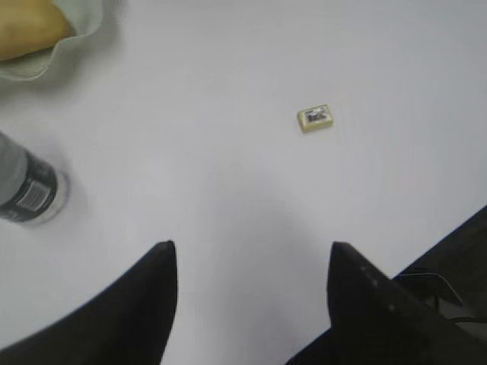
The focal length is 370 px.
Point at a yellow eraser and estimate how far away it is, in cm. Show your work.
Pixel: (315, 118)
Edges: (299, 123), (331, 114)
Size in the image = sqrt((331 - 299)^2 + (123 - 114)^2) = 33 px
Real size ≈ 3.4 cm
Distance = focal length * real size / size in the image = 370 * 3.4 / 33 = 38.1 cm
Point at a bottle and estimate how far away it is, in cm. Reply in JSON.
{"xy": [33, 188], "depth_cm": 29.8}
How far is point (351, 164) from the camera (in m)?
0.38
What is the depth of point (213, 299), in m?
0.34
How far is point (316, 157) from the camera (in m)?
0.38
